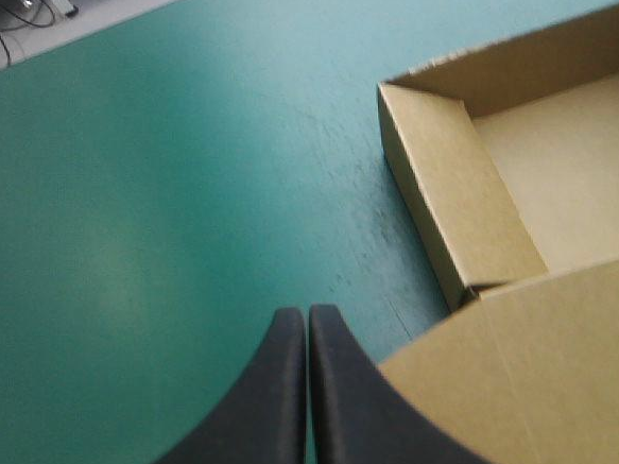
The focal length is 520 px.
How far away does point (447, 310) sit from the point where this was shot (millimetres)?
441 mm
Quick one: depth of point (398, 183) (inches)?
18.6 in
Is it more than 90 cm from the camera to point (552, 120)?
no
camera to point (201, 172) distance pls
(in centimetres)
53.5 cm
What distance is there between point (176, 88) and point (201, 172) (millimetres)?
121 mm
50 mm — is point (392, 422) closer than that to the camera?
no
